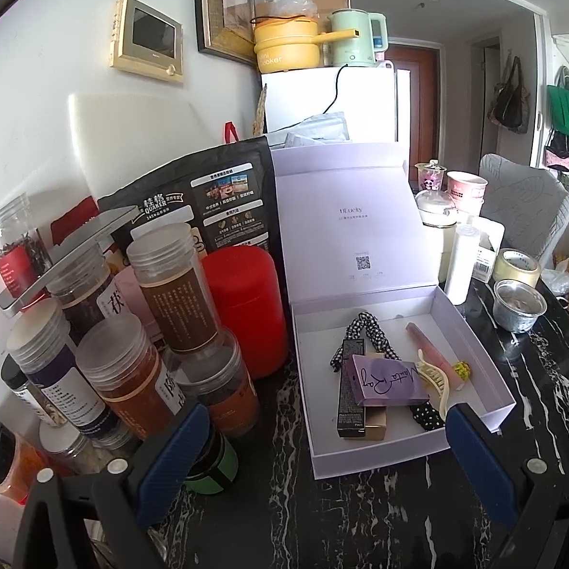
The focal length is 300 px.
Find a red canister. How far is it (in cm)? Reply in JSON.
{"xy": [241, 276], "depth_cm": 29.7}
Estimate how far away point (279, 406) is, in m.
0.347
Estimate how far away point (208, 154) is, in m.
0.314
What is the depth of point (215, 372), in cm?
25.4
